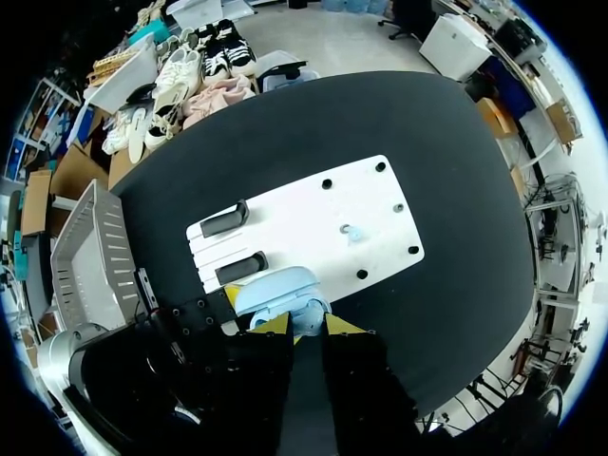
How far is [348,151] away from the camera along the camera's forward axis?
261 mm

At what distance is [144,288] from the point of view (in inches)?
4.06

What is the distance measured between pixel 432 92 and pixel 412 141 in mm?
179

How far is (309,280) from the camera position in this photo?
98 millimetres

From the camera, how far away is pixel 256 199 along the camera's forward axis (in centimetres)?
24.5

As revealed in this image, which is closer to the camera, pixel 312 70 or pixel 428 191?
pixel 428 191

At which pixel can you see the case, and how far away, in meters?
(277, 288), 0.097 meters

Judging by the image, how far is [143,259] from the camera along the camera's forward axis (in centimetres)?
24.5

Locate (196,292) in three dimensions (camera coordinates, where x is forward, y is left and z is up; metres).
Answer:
(0.245, 0.158, -0.076)

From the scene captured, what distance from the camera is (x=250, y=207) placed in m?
0.244

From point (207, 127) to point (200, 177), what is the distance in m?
0.090

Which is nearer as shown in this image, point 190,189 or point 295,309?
point 295,309

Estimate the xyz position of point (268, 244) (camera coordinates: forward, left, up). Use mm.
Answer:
(242, 49, -7)

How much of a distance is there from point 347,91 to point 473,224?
317mm

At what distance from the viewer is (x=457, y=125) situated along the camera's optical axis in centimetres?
27.3

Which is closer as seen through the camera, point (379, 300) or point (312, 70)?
point (379, 300)

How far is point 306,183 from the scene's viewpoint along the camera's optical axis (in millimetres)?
247

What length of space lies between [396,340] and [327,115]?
14.05 inches
